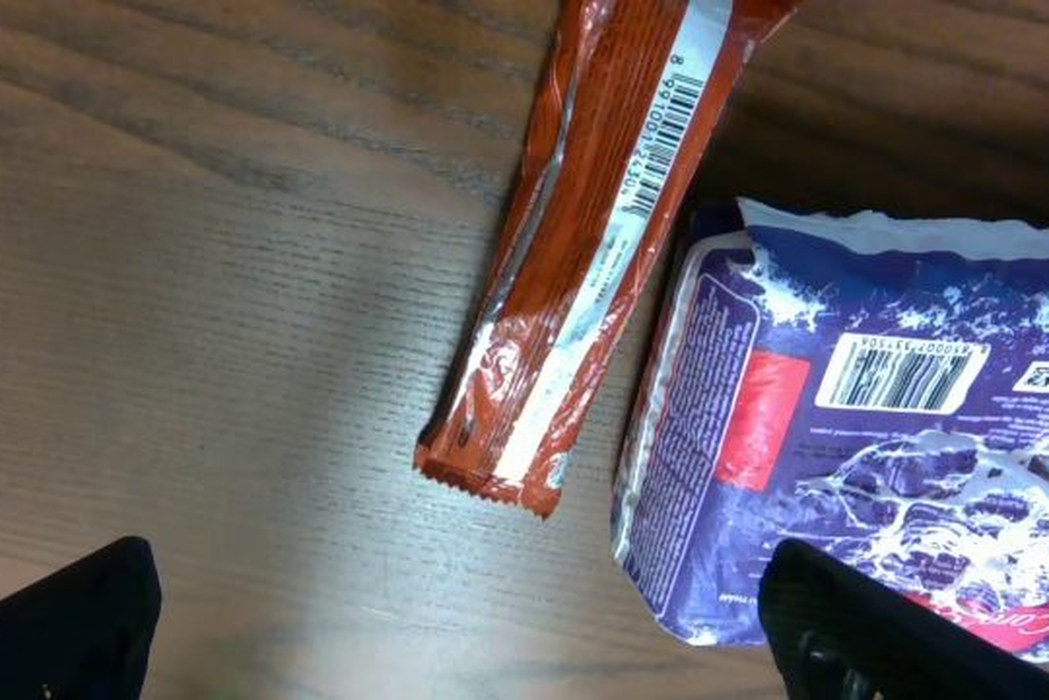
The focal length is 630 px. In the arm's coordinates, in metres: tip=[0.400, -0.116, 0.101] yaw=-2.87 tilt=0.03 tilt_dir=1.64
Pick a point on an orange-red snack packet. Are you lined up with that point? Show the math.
Orange-red snack packet: pixel (649, 55)
Where the gripper would land: (458, 286)
Error right in the picture: about 0.041 m
Error up in the picture: about 0.068 m
Picture right, in the arm's axes = (cos(yaw), sin(yaw)) = (cos(-2.87), sin(-2.87)) = (-0.963, -0.268)
Picture up, in the arm's axes = (-sin(yaw), cos(yaw)) = (0.268, -0.963)
Move = error right * picture right + error up * picture up = 0.041 * (-0.963, -0.268) + 0.068 * (0.268, -0.963) = (-0.021, -0.076) m
Goal = tip + move = (0.400, -0.116) + (-0.021, -0.076) = (0.379, -0.192) m
Distance to move = sqrt((-0.021)^2 + (-0.076)^2) = 0.079 m
Lined up (within 0.02 m)? 0.079 >= 0.02, so no
